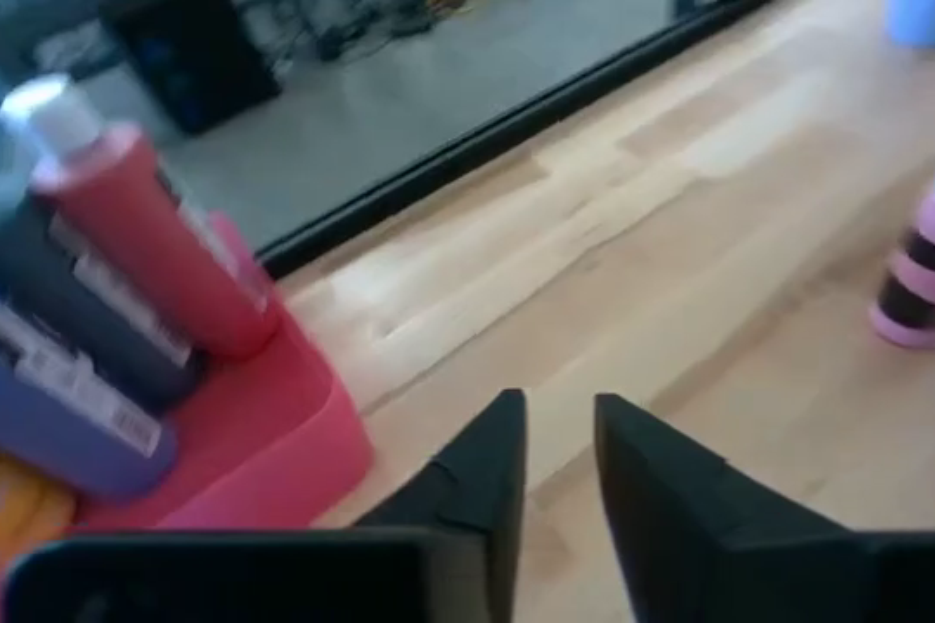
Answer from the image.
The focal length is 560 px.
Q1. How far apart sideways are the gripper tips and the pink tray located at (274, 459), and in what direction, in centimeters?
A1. Just about 10.3 cm left.

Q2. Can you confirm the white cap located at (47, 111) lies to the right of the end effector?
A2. no

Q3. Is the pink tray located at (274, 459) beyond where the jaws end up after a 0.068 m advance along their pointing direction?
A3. yes

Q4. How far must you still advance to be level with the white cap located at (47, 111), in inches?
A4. Approx. 5.7 in.

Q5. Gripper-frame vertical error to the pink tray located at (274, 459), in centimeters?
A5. The gripper should go 7.3 cm down.

